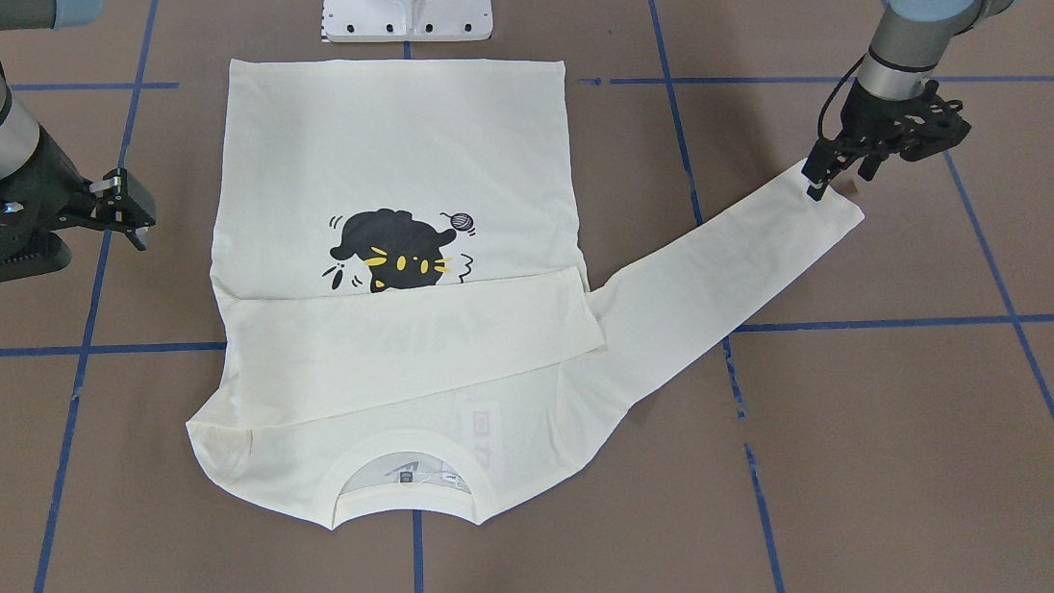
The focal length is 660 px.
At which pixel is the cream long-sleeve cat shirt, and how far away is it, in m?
(409, 308), 0.841 m
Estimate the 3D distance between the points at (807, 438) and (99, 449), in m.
0.837
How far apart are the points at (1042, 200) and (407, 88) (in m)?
0.941
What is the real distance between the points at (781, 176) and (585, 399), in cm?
45.0
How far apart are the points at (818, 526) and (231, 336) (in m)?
0.723
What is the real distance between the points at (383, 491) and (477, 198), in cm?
40.0
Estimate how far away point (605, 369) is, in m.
0.811
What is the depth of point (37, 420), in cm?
77.6
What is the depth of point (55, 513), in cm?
73.2
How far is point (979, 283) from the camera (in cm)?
90.4
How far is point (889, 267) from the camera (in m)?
0.914
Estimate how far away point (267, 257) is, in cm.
86.9
